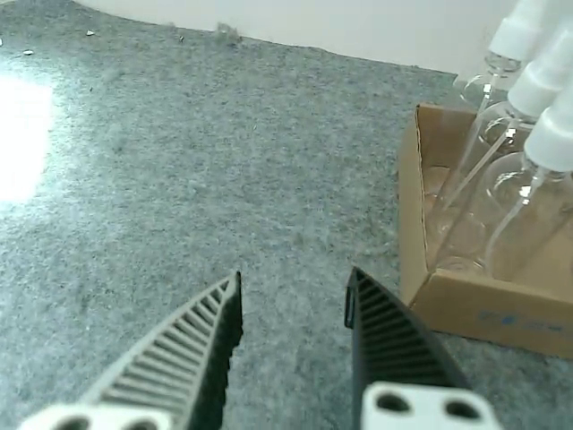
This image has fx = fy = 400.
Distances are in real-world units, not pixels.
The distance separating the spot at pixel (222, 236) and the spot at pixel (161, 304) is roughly 5 centimeters.
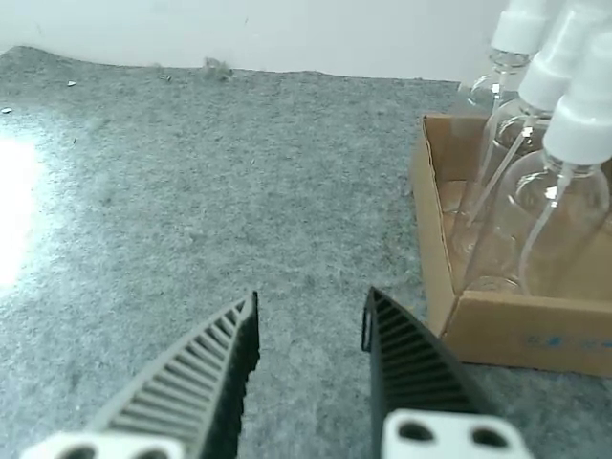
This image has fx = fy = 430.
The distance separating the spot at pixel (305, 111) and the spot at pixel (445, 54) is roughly 17 centimeters.
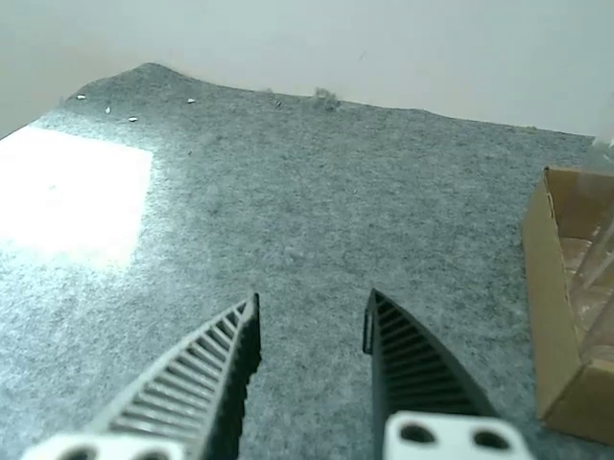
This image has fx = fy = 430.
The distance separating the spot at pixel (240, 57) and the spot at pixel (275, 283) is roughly 33 centimeters.
